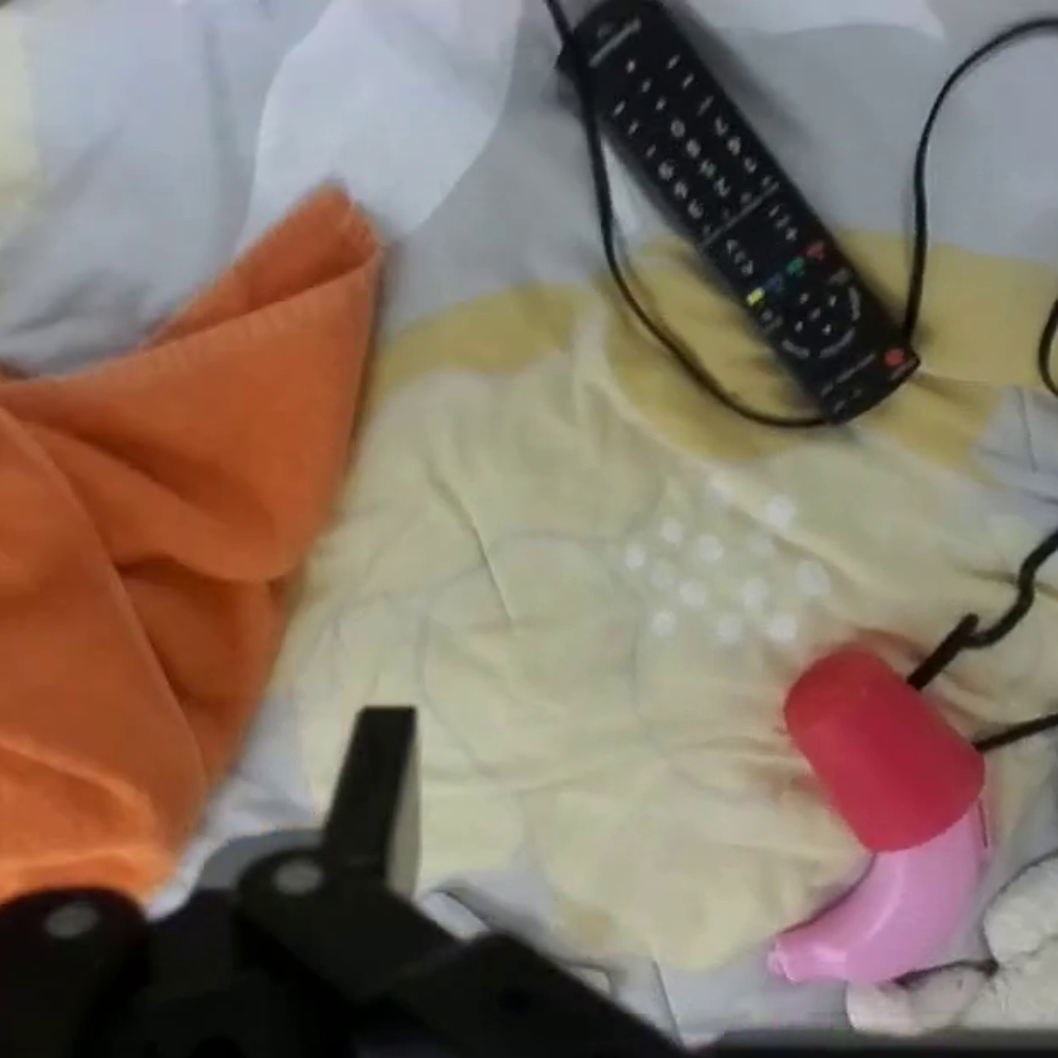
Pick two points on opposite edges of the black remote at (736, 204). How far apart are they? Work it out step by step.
Actual size ≈ 4.7 cm
Edges: (691, 238), (782, 171)
Size in the image = √((782 − 691)² + (238 − 171)²) = 113 px
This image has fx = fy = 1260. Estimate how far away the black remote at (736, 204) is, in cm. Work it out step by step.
Depth = focal length × actual size / size in the image = 1260 × 4.7 / 113 = 52.4 cm
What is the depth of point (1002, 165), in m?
0.556
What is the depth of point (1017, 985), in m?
0.708
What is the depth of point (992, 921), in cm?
71.5
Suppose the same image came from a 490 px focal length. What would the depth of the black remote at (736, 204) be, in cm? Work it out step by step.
Depth = focal length × actual size / size in the image = 490 × 4.7 / 113 = 20.4 cm
